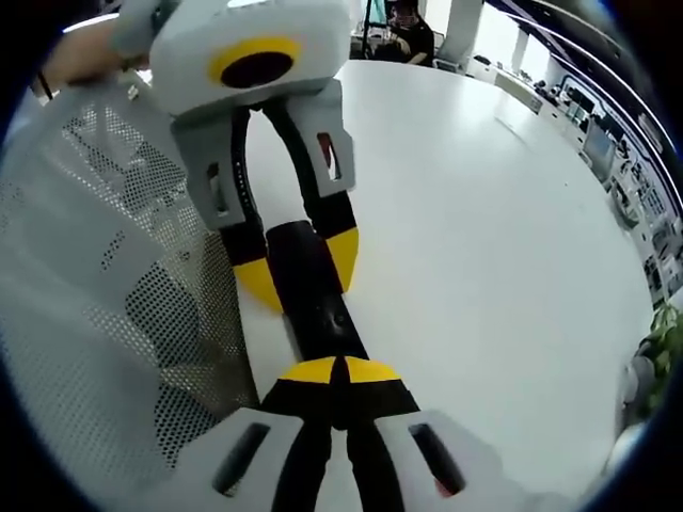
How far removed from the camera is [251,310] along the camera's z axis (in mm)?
152

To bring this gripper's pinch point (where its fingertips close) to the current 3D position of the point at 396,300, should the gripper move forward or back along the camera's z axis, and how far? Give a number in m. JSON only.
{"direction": "forward", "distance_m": 0.032}

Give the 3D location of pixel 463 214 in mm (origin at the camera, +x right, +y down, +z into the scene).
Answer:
(128, -42, 204)

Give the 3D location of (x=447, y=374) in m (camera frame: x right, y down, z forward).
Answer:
(0.077, 0.085, 0.131)

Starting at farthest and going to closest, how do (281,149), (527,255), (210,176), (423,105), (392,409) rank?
1. (423,105)
2. (281,149)
3. (527,255)
4. (210,176)
5. (392,409)

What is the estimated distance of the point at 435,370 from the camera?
5.24 inches

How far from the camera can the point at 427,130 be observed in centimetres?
28.9

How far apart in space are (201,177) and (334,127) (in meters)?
0.07

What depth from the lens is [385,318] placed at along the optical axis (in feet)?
0.50

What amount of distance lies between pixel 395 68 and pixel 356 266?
0.72m

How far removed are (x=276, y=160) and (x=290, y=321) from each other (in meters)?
0.18

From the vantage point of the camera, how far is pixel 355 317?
0.15 meters

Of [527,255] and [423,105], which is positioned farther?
[423,105]

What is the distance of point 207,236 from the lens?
0.570 ft

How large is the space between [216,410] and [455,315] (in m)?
0.19

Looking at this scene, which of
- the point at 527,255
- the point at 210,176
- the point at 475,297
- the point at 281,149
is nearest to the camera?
the point at 210,176

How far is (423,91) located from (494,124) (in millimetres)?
185

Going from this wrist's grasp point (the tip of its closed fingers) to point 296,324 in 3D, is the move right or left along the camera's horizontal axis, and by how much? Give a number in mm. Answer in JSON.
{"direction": "left", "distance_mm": 40}

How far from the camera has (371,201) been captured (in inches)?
8.14

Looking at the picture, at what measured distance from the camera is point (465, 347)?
14.0 cm

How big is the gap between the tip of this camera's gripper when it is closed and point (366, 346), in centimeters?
1.8

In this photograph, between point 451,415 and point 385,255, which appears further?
point 385,255

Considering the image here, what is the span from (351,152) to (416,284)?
0.355 ft

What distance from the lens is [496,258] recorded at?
0.587 feet

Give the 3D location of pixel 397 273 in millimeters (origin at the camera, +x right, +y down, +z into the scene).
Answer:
(45, 14, 171)

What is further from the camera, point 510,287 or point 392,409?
point 510,287

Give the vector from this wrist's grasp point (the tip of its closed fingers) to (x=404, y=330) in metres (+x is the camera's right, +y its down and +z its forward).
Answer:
(0.035, -0.003, 0.021)
